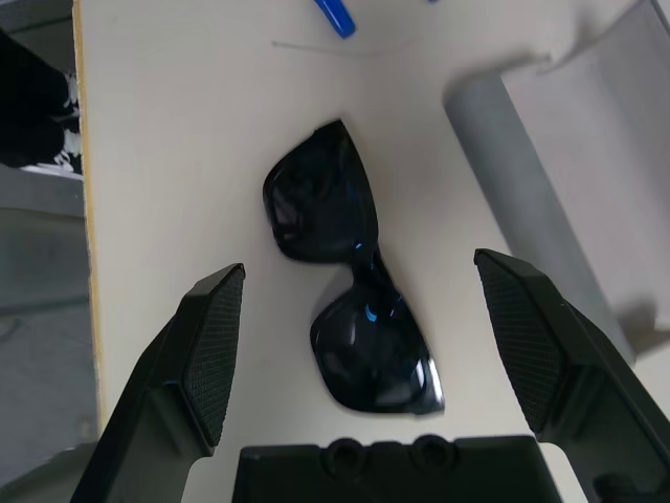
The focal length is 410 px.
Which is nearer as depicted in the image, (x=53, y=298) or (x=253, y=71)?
(x=253, y=71)

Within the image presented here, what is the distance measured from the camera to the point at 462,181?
0.699ft

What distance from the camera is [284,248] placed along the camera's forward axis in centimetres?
19.1

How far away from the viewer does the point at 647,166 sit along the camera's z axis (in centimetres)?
21.7

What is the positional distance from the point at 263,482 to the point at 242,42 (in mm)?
218

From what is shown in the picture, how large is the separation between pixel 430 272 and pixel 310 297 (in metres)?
0.061

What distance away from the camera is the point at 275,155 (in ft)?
0.689

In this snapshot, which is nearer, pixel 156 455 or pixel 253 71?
pixel 156 455

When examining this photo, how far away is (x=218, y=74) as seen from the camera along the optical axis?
21.4 cm

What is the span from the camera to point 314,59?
21.8 cm

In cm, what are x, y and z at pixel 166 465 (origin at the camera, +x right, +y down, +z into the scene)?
(-3.3, 4.4, 8.4)

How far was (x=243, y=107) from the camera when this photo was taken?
0.697 feet

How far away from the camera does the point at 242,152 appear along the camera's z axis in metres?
0.209

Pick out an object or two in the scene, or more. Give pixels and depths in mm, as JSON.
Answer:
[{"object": "black sunglasses", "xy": [319, 204], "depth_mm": 188}]

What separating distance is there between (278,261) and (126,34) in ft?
0.480

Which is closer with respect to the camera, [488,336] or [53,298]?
[488,336]

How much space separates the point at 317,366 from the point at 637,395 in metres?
0.145

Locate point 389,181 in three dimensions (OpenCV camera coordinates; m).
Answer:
(0.031, -0.036, 0.211)
